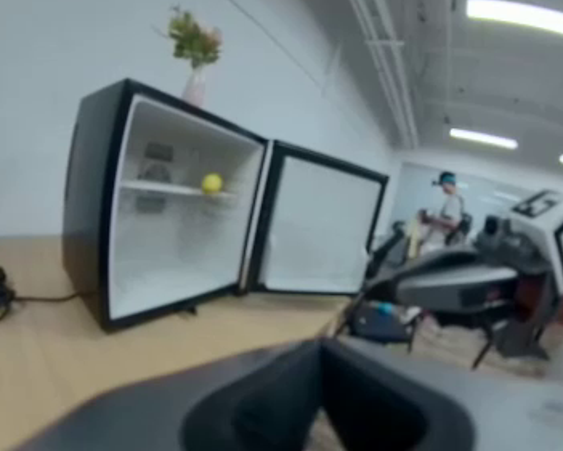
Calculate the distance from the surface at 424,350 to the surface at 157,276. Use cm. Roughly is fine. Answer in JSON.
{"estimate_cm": 214}

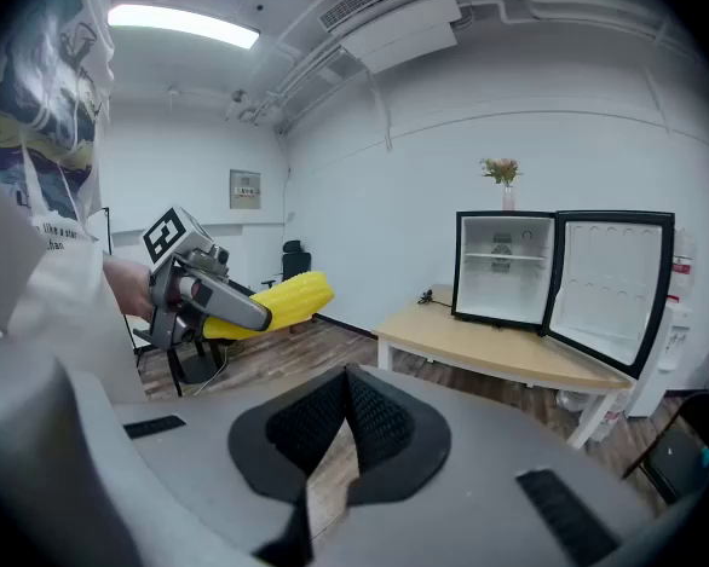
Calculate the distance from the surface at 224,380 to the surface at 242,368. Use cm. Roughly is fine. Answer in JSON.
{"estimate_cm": 21}

